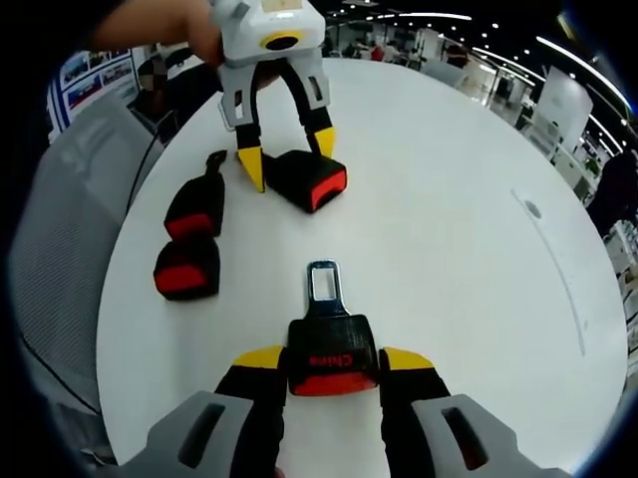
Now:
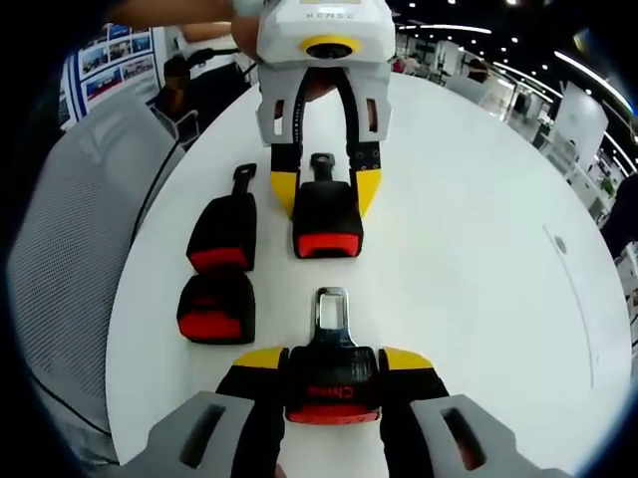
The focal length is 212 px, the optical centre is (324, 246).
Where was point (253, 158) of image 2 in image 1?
[224, 146]
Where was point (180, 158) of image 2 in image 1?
[161, 153]
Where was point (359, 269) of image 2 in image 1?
[315, 226]
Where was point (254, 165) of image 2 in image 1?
[225, 152]
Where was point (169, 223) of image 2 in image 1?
[152, 207]
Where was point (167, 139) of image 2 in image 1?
[147, 137]
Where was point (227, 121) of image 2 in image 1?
[203, 116]
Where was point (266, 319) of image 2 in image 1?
[232, 274]
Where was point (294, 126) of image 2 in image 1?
[252, 110]
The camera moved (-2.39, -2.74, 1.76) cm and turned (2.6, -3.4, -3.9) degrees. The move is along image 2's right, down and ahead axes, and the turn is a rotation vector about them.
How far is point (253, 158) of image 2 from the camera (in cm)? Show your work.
In image 1: (224, 146)
Lens distortion: too large to triangulate
Depth by eye: about 26.6 cm
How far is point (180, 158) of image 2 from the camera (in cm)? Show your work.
In image 1: (161, 153)
Lens distortion: too large to triangulate
Depth by eye: about 28.8 cm
